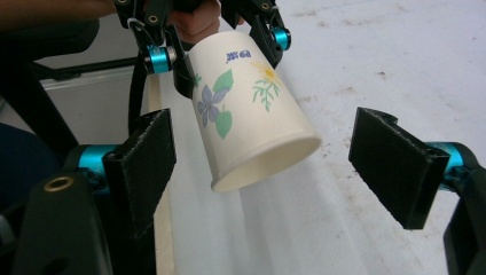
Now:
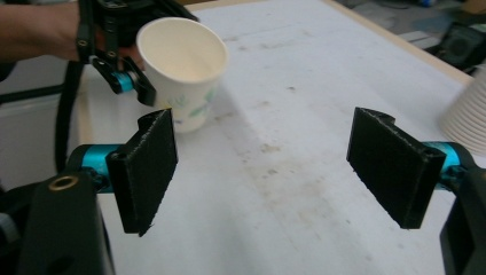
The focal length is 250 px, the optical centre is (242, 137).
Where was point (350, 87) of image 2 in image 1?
[460, 76]
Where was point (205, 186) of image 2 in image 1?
[279, 179]
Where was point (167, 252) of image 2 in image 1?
[237, 248]
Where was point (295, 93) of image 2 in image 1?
[386, 79]
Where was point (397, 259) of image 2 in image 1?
out of view
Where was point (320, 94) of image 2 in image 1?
[419, 83]
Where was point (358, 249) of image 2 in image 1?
out of view
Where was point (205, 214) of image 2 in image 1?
[279, 211]
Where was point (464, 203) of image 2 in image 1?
on the gripper
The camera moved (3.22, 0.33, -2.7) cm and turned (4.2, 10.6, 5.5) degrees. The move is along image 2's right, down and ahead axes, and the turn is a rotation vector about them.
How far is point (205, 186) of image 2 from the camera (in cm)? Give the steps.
In image 1: (279, 179)
Lens distortion: small
With the camera's turn undone = (279, 179) rotated by (-4.2, -10.6, -5.5) degrees = (237, 196)
Disparity in x = 237 - 205 = 32 px
Pixels from centre = 237 - 242 = -5 px
Depth = (focal length · move right - pixels from centre · move ahead) / disparity = (250 · 3.22 - (-5) · (-2.7)) / 32 = (805 - 13.5) / 32 = 791.5 / 32 = 24.7 cm
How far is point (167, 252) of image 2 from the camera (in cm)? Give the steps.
In image 1: (237, 248)
Lens distortion: small
With the camera's turn undone = (237, 248) rotated by (-4.2, -10.6, -5.5) degrees = (201, 275)
Disparity in x = 201 - 167 = 34 px
Pixels from centre = 201 - 242 = -41 px
Depth = (focal length · move right - pixels from centre · move ahead) / disparity = (250 · 3.22 - (-41) · (-2.7)) / 34 = (805 - 110.7) / 34 = 694.3 / 34 = 20.4 cm
